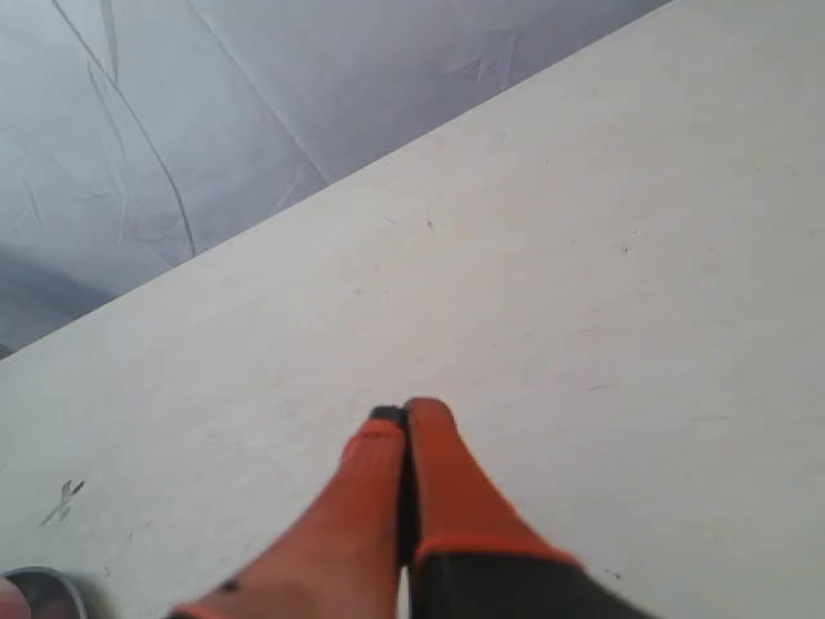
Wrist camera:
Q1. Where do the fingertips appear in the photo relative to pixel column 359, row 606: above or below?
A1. Above.

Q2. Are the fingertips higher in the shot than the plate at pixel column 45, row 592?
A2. Yes.

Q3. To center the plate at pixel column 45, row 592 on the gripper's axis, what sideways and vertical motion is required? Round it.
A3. Left 9 in; down 11 in.

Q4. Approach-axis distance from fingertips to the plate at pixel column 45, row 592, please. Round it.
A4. 9 in.

